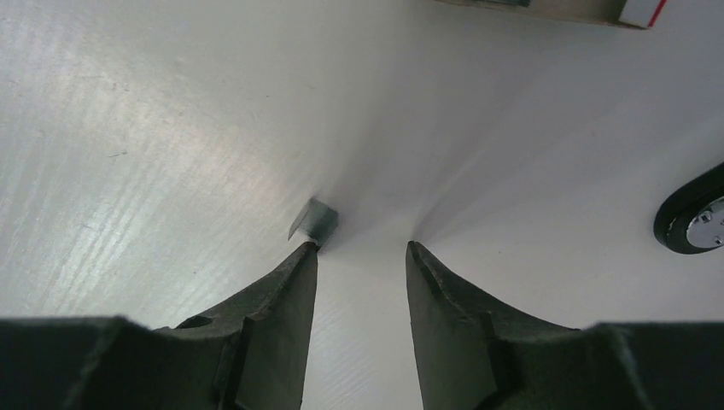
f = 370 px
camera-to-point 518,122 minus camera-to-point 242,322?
about 5.4 cm
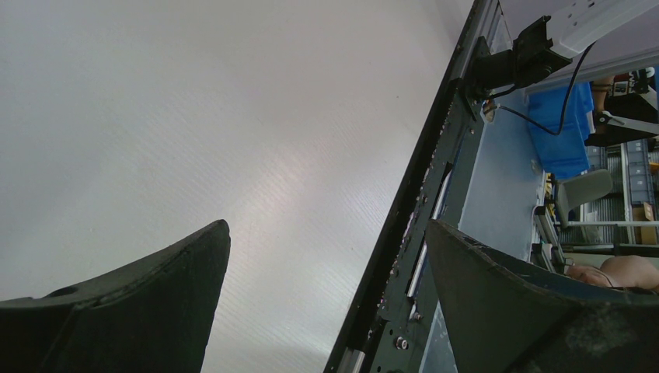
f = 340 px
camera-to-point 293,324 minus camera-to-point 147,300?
about 20.5 cm
